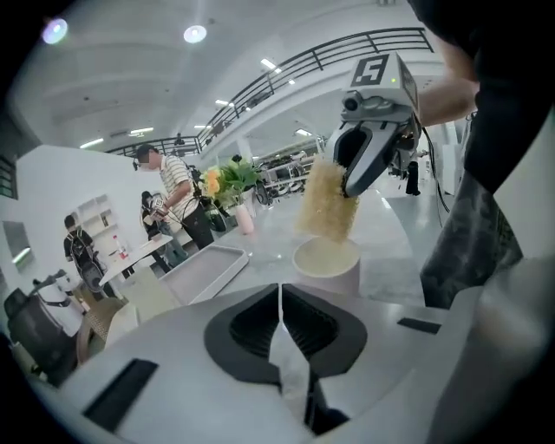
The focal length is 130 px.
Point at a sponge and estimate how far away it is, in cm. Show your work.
Pixel: (326, 215)
Edges: (321, 235), (339, 164)
Size in the image = sqrt((339 - 321)**2 + (235 - 164)**2) = 73 px
Real size ~ 8.2 cm
Distance from the camera = focal length * real size / size in the image = 130 * 8.2 / 73 = 14.6 cm
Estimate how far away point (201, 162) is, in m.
4.817
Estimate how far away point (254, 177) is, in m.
0.507
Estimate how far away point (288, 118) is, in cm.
300.5
